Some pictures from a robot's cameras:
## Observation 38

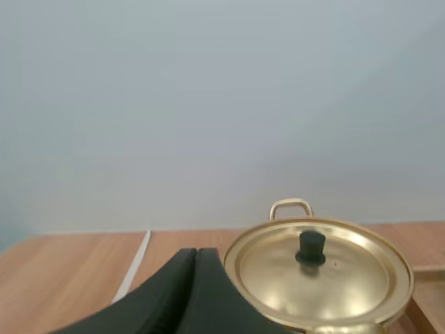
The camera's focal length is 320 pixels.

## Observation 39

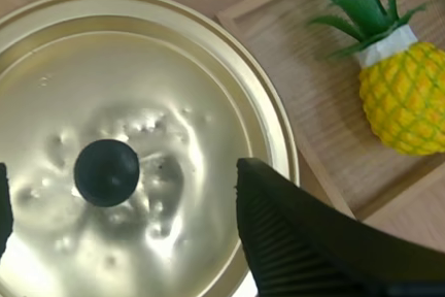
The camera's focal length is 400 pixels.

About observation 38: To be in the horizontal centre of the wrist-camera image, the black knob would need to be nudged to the left.
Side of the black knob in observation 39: left.
